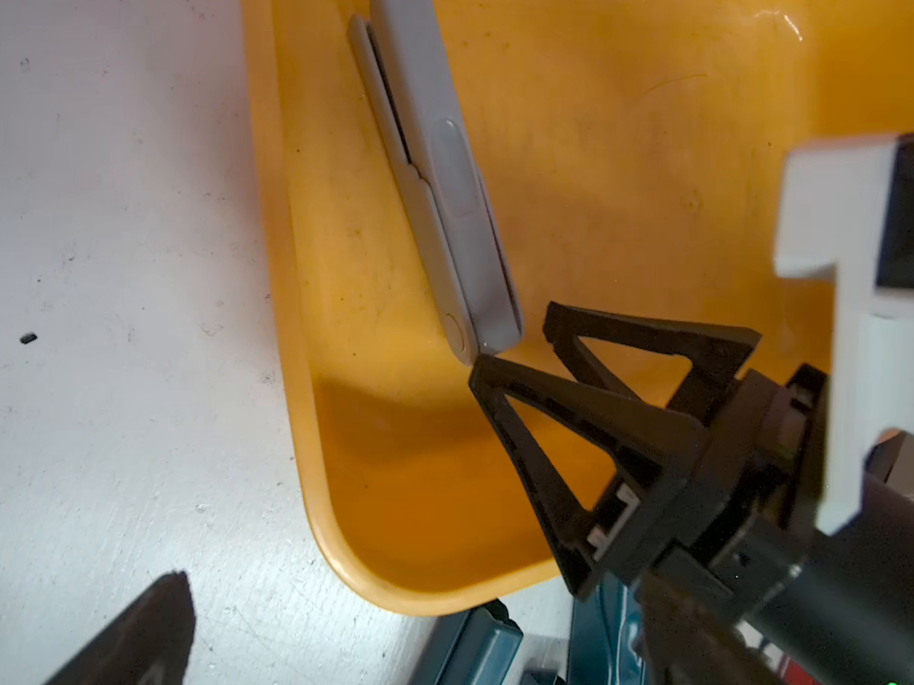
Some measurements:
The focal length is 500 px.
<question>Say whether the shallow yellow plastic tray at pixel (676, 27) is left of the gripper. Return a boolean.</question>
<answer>false</answer>
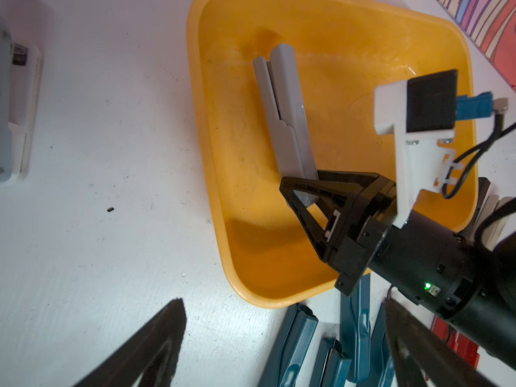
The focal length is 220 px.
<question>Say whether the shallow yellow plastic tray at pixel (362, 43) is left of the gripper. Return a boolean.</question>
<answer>false</answer>
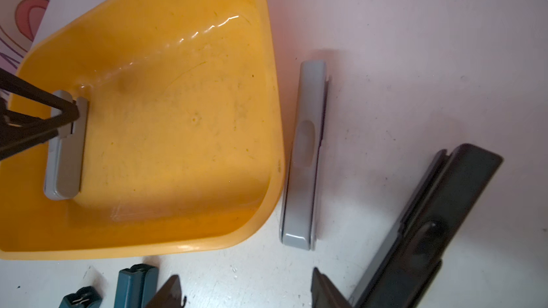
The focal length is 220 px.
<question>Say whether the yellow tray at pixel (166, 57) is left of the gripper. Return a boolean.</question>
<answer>true</answer>
